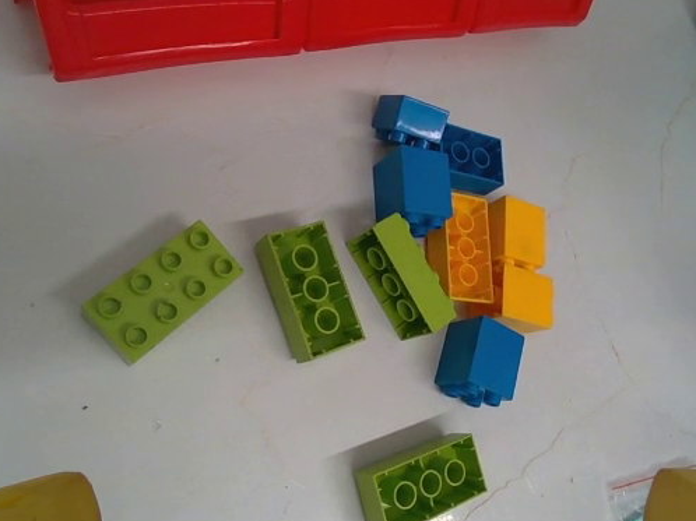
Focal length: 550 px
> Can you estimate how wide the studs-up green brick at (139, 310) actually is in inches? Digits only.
1.2
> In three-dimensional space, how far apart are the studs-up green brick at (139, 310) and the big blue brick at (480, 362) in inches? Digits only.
6.7
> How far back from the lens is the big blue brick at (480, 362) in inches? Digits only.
11.5
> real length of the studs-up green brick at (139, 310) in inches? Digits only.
2.5
